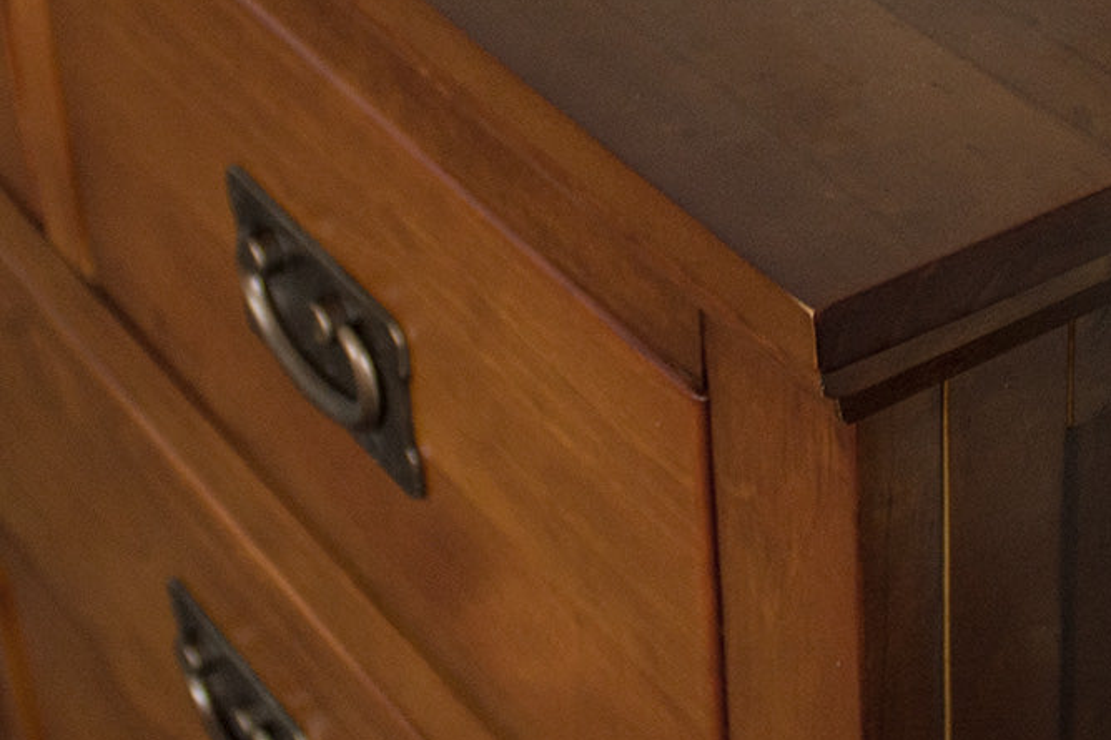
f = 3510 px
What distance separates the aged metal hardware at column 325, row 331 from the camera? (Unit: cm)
81.8cm or so.
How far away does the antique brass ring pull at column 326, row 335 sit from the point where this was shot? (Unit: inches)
32.2in or so.
